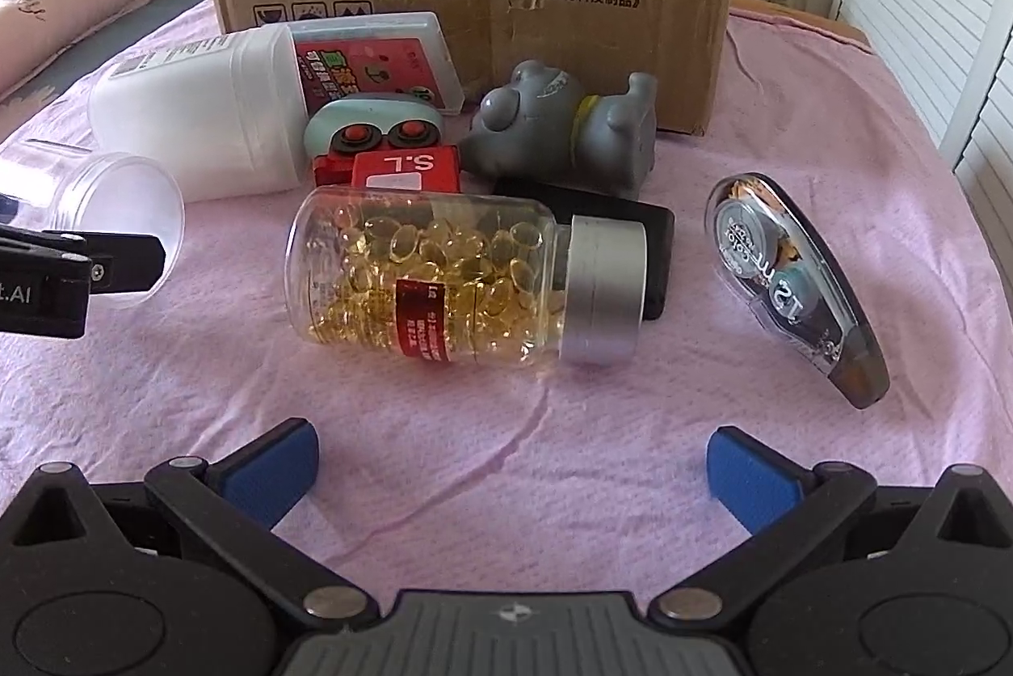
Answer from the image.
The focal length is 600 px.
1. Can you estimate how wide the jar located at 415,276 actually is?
I'd put it at 4.4cm.
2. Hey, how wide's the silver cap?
About 1.9cm across.
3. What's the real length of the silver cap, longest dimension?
close to 3.8cm
